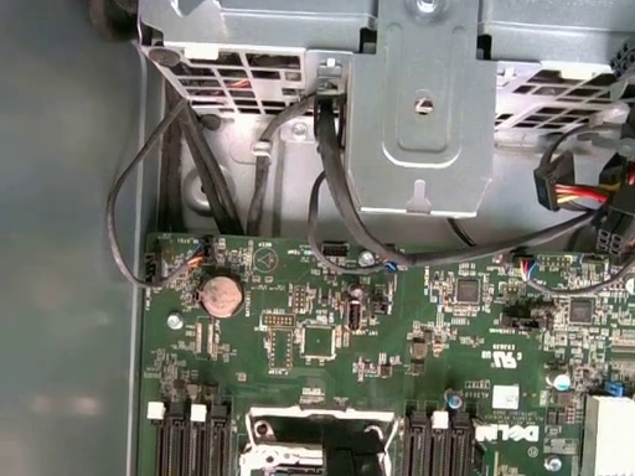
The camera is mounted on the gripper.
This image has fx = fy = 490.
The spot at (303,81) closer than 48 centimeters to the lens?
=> Yes
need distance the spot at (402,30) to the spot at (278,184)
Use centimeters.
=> 12
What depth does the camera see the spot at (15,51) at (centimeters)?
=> 14
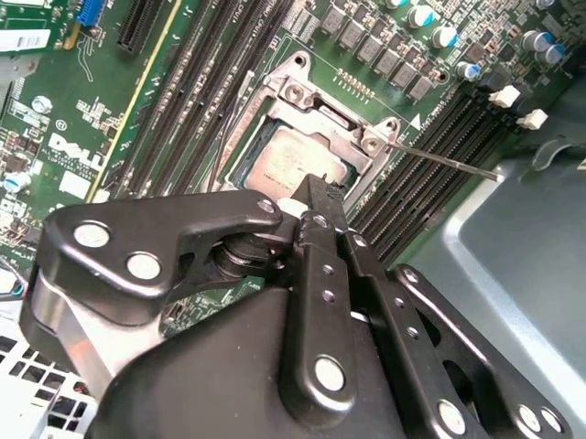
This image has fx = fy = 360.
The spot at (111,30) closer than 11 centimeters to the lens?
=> No
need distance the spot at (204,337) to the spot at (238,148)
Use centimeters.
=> 13
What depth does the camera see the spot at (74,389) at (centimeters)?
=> 24
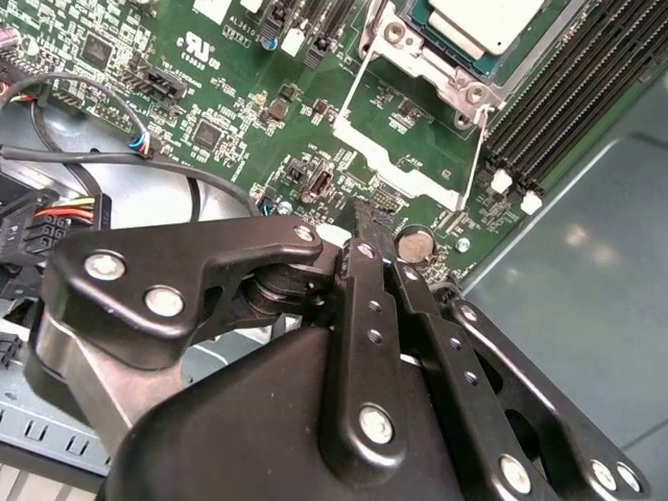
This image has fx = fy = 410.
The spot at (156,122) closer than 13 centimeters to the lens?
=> No
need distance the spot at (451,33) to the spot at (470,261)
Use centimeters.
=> 12
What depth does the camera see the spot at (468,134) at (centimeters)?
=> 20
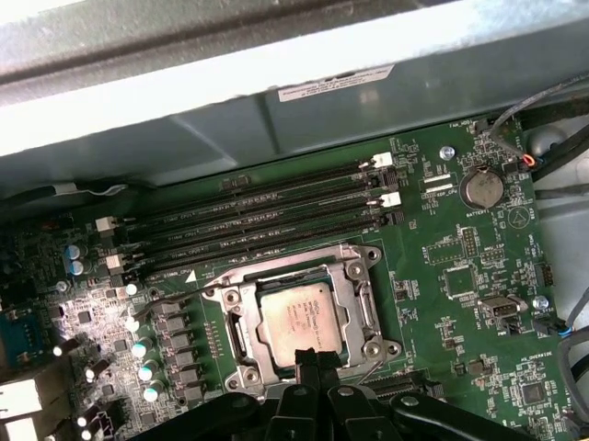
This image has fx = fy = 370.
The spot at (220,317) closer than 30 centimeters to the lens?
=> Yes
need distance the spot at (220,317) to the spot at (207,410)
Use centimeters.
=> 11
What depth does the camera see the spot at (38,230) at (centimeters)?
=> 21
